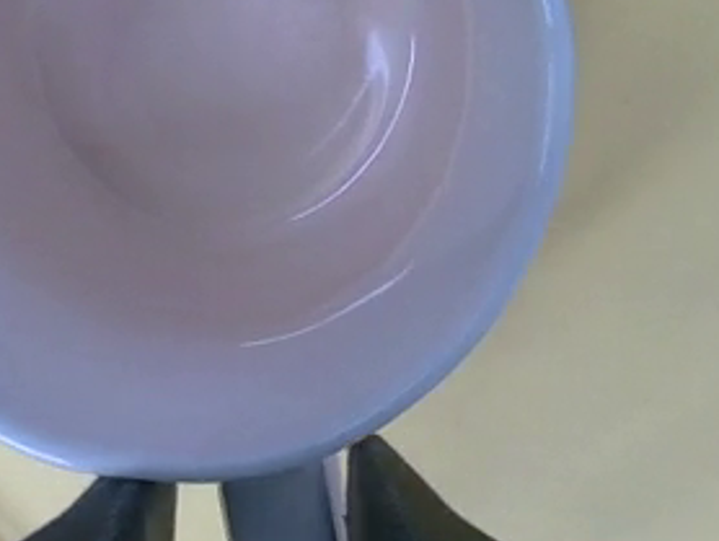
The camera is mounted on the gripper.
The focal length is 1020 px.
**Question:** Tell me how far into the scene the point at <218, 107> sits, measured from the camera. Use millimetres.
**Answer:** It's roughly 167 mm from the lens.

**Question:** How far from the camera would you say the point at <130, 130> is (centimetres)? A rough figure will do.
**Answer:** Estimated at 16 cm.

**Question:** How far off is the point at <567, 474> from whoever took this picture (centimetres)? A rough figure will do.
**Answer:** Looks like 21 cm.

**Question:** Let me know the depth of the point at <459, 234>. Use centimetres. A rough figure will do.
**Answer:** Depth: 12 cm.

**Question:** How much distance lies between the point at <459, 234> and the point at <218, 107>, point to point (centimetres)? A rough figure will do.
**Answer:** roughly 6 cm

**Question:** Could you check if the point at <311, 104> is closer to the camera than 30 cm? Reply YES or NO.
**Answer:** YES

